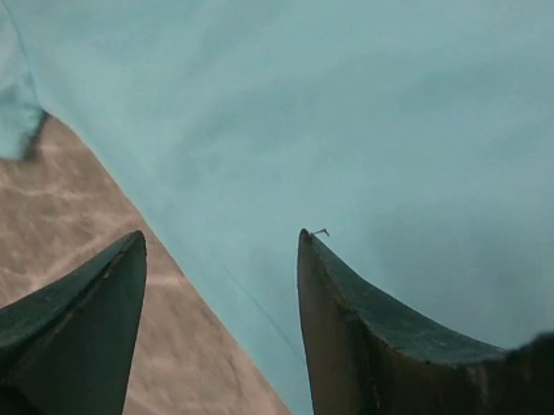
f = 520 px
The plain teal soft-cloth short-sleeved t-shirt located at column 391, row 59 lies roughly 14.1 cm from the fingertips.
